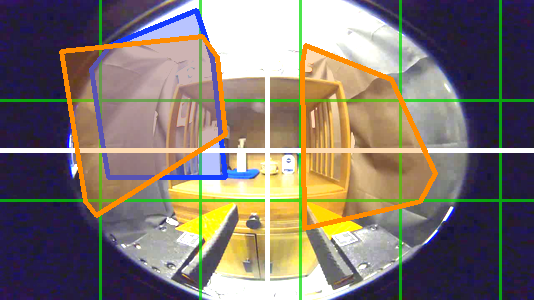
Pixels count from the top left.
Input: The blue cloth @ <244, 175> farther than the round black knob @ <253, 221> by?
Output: 25.2 cm
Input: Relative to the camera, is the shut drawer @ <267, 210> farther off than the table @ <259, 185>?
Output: no
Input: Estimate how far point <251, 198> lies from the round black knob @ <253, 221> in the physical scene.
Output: 7.0 cm
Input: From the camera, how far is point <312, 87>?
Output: 39.3 cm
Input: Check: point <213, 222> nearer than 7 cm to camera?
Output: no
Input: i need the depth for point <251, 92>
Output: 44.2 cm
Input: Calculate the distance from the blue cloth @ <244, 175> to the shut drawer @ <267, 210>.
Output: 24.2 cm
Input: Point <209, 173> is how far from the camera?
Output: 51.1 cm
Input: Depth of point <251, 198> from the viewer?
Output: 32.0 cm
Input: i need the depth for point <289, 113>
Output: 68.6 cm
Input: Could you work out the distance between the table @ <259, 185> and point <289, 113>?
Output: 46.7 cm
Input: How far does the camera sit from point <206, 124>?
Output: 60.1 cm
